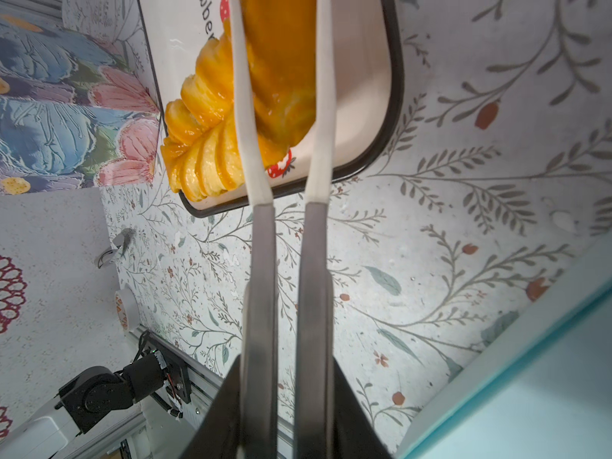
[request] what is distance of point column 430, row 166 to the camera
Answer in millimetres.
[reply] Around 143 millimetres.
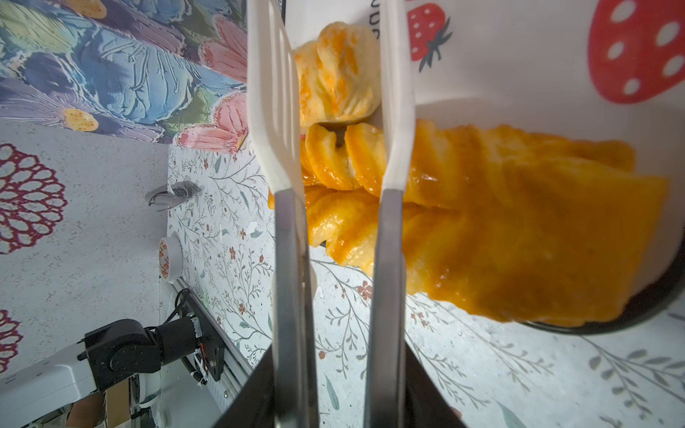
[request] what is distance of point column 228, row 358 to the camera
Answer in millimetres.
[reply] Around 385 millimetres.
